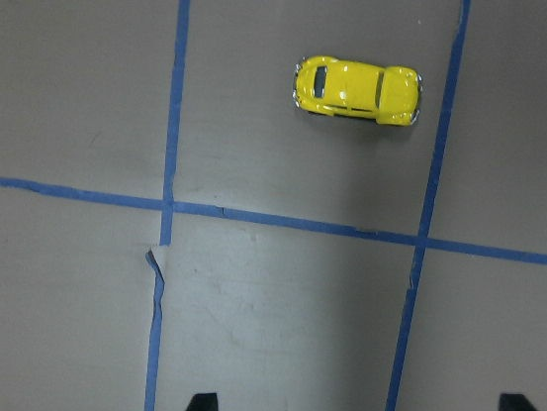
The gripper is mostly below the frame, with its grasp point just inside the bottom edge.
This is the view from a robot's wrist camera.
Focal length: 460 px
The three-part move needed to put the fingertips on the car at (330, 86) is 0.5 cm left, 15.8 cm up and 23.9 cm forward.
